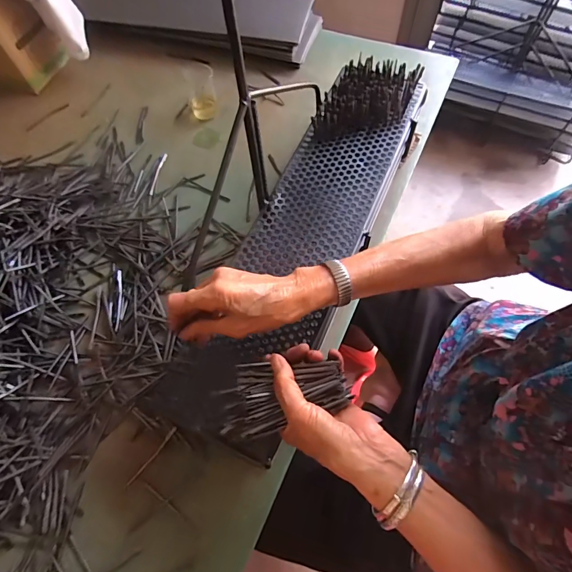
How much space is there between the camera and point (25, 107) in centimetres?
73.6

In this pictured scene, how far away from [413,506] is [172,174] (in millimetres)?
600

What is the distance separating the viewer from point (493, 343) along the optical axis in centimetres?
42.5

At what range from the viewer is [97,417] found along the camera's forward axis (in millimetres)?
474

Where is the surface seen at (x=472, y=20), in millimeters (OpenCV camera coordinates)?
(704, -1003, 1409)

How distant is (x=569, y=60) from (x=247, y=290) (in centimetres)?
154.5

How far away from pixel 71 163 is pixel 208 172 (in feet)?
0.839

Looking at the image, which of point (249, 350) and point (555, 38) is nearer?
point (249, 350)

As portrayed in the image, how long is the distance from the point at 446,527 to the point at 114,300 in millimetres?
485

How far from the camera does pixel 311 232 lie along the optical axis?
49.4 centimetres

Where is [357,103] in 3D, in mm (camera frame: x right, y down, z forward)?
(104, -266, 545)

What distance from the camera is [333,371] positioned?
0.358 metres

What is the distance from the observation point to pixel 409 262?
0.395m

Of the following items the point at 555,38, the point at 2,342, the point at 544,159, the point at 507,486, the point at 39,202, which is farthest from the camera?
the point at 544,159

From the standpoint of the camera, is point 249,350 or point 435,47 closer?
point 249,350

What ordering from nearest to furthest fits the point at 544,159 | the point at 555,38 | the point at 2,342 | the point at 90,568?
the point at 90,568
the point at 2,342
the point at 555,38
the point at 544,159

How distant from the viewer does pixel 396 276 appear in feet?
1.308

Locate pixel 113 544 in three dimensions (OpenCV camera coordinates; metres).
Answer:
(-0.193, 0.290, 0.418)

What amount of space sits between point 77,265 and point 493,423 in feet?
1.922

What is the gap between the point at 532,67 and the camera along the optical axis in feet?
4.368

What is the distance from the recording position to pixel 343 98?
55.0 cm

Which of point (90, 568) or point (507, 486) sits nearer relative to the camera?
point (507, 486)

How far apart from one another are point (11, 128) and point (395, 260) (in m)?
0.764
